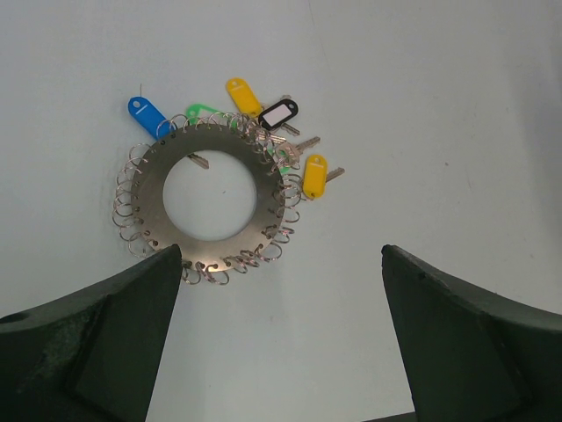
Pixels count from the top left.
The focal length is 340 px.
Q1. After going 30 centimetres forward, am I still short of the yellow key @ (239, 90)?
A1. No.

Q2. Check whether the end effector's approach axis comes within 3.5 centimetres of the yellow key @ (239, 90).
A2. No.

